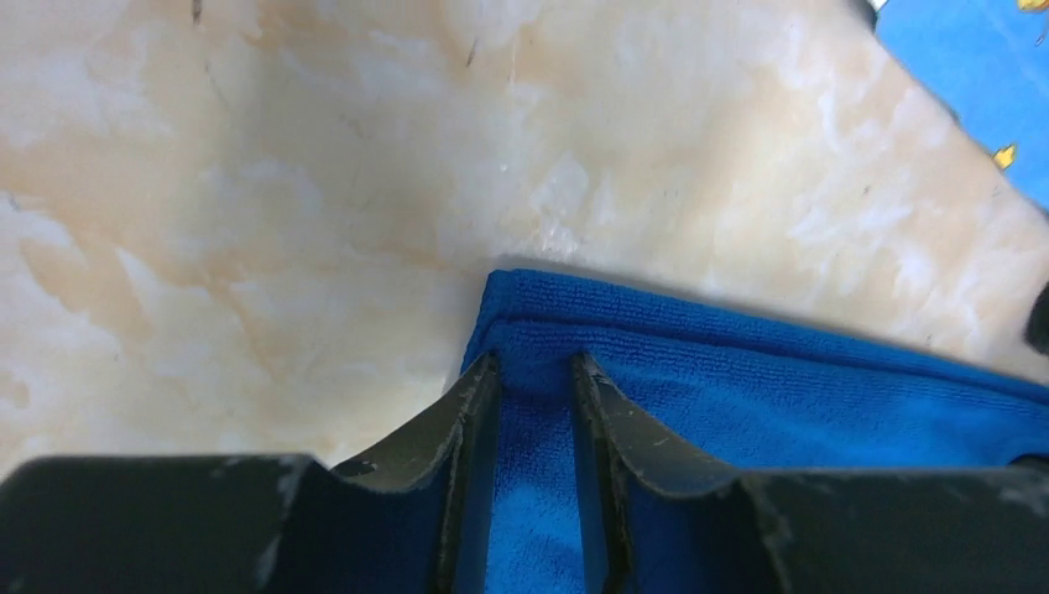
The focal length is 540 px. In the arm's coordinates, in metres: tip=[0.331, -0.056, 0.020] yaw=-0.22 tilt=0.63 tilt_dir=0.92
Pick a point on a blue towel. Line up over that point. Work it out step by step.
Blue towel: at (784, 395)
Where the gripper would land: (529, 360)
Gap right in the image: about 0.094 m
Gap up in the image: about -0.026 m
Image right, in the arm's axes = (cos(yaw), sin(yaw)) = (cos(-0.22), sin(-0.22)) = (0.976, -0.218)
Image up, in the arm's axes = (-sin(yaw), cos(yaw)) = (0.218, 0.976)
Move = gap right * image right + gap up * image up = 0.094 * (0.976, -0.218) + (-0.026) * (0.218, 0.976) = (0.086, -0.046) m
New position = tip + move = (0.331, -0.056) + (0.086, -0.046) = (0.417, -0.102) m
Length of the move = sqrt(0.086^2 + (-0.046)^2) = 0.098 m
Lined up already (within 0.02 m)? 0.098 >= 0.02, so no
